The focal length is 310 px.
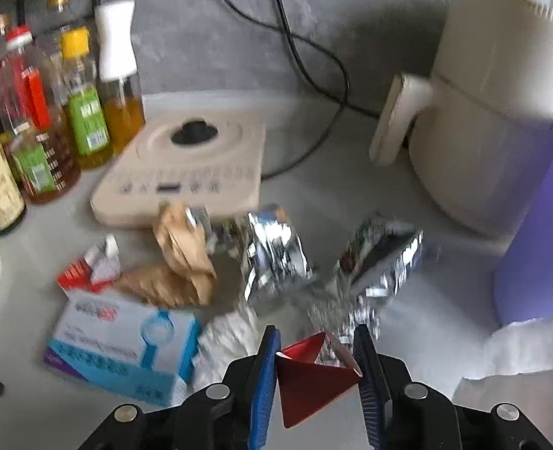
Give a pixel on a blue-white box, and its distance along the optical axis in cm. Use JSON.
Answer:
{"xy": [123, 352], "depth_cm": 16.4}

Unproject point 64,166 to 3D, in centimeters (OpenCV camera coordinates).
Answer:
(-25.9, -7.7, 30.6)

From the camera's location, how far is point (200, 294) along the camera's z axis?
0.204 m

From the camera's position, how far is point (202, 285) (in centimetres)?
20.7

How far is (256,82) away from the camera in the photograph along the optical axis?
40.5 cm

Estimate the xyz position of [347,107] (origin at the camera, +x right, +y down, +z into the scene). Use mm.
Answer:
(97, -171, 417)

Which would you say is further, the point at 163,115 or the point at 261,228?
the point at 163,115

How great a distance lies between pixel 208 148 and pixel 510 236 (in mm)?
348

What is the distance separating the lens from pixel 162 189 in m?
0.277

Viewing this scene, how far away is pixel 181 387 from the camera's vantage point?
0.511ft

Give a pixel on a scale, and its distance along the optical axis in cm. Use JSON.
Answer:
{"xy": [184, 170], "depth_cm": 30.1}

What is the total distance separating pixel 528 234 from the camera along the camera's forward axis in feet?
0.581

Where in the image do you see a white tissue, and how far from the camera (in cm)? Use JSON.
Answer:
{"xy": [224, 342], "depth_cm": 17.9}

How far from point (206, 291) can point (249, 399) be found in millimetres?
143

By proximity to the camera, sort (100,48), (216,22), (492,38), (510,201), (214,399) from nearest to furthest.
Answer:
(214,399)
(492,38)
(510,201)
(100,48)
(216,22)

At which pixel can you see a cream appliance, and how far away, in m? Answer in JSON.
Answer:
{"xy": [510, 104], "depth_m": 0.193}

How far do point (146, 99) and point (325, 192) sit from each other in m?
0.307

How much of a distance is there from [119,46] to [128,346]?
0.338 m

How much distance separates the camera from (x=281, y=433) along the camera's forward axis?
0.152 metres

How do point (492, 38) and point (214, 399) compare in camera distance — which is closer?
point (214, 399)

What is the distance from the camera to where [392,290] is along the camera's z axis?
0.615ft
